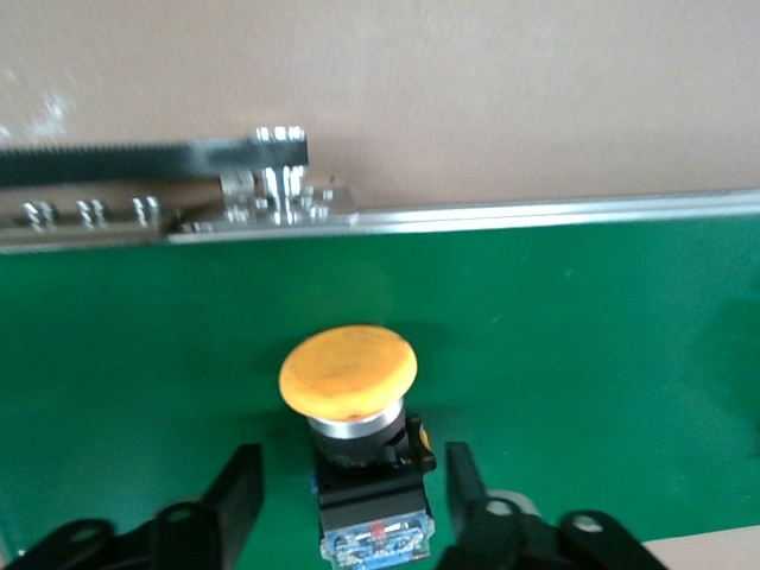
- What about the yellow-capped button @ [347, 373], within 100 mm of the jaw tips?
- Yes
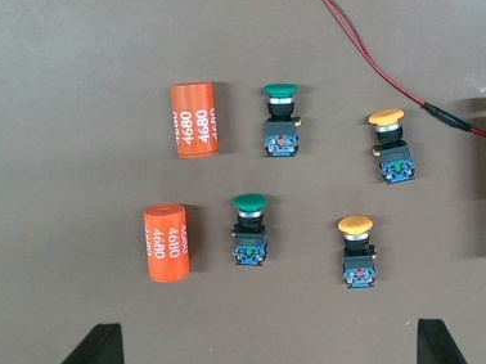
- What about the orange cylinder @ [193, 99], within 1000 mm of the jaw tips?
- Yes
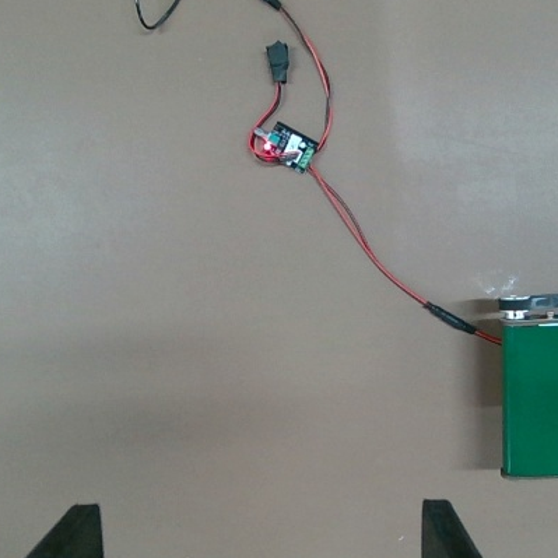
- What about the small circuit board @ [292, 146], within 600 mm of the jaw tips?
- Yes
